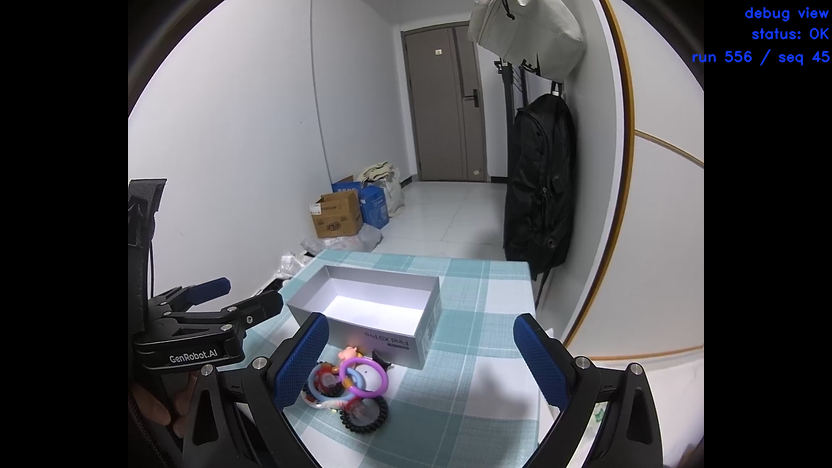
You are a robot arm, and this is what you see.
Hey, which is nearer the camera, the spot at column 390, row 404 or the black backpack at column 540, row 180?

the spot at column 390, row 404

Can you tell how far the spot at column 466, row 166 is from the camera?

about 238.6 centimeters

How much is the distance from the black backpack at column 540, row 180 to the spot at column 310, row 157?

about 126.9 centimeters

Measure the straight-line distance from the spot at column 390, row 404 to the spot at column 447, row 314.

about 14.5 centimeters

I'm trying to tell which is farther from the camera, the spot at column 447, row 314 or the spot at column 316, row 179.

the spot at column 316, row 179

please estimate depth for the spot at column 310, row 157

about 114.9 centimeters

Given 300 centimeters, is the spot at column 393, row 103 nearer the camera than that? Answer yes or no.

yes

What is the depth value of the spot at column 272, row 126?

about 82.9 centimeters

